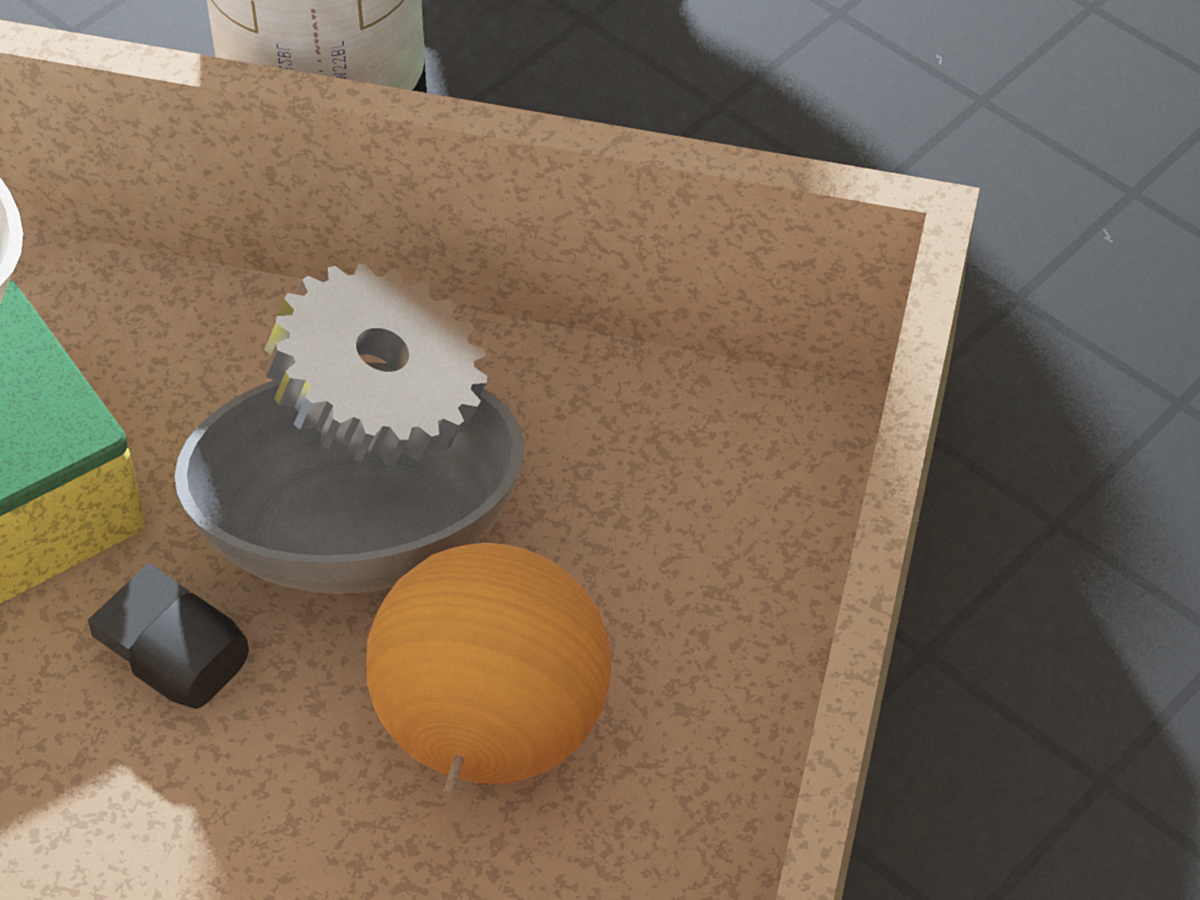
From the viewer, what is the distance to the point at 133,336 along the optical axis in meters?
0.750

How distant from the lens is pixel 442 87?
2.677ft

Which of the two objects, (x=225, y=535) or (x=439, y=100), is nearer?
(x=225, y=535)

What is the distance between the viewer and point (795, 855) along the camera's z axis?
0.567 meters

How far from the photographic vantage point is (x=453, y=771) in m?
0.627

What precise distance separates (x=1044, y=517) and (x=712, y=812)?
0.431 ft

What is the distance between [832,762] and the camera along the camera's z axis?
581 mm

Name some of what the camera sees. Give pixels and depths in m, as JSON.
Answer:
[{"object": "bowl", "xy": [340, 496], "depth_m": 0.709}, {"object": "gear", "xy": [362, 393], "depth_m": 0.680}]

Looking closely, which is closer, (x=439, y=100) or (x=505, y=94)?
(x=439, y=100)

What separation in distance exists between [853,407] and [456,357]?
4.53 inches

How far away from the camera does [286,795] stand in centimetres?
65.9

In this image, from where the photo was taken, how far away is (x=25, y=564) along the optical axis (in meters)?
0.686

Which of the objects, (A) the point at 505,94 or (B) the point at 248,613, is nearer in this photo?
(B) the point at 248,613

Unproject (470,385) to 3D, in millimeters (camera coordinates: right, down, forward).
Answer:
(-34, -17, 695)

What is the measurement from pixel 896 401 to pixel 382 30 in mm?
189

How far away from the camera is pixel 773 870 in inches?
25.43

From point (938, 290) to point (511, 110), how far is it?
126 millimetres

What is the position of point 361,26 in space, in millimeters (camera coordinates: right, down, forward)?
(-65, -116, 722)
